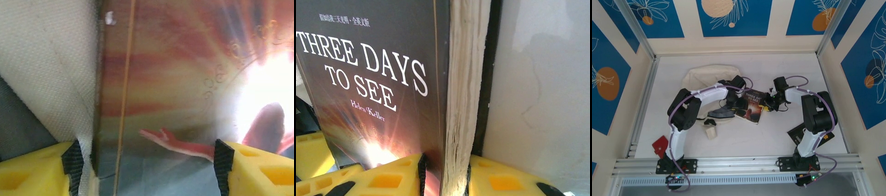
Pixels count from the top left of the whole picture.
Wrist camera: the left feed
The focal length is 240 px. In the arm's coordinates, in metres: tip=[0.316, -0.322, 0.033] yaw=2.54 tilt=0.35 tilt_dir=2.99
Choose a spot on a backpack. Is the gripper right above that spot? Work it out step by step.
Backpack: pixel (23, 29)
Spot straight below the gripper: (148, 152)
Offset right in the image ~ -0.036 m
Offset up in the image ~ 0.051 m
Image right, in the arm's axes = (cos(yaw), sin(yaw)) = (cos(2.54), sin(2.54)) = (-0.824, 0.566)
Image up, in the arm's axes = (-sin(yaw), cos(yaw)) = (-0.566, -0.824)
Move = offset right * image right + offset up * image up = -0.036 * (-0.824, 0.566) + 0.051 * (-0.566, -0.824) = (0.001, -0.062) m
New position = tip + move = (0.316, -0.322) + (0.001, -0.062) = (0.317, -0.384) m
Distance to move = sqrt(0.001**2 + (-0.062)**2) = 0.062 m
Lined up (within 0.02 m)? 0.062 >= 0.02, so no
